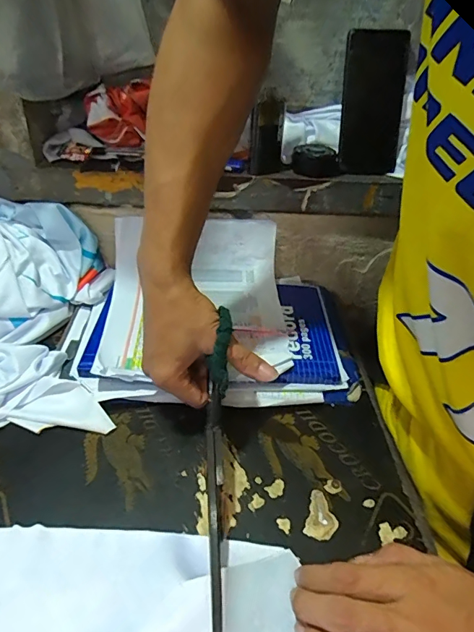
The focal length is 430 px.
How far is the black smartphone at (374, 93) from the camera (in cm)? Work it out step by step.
Opposite edges: (379, 29), (365, 175)
Real size across the view ≈ 18.8 cm
Size in the image = √((379 - 365)² + (175 - 29)²) = 147 px
Depth = focal length · real size / size in the image = 430 · 18.8 / 147 = 55.0 cm
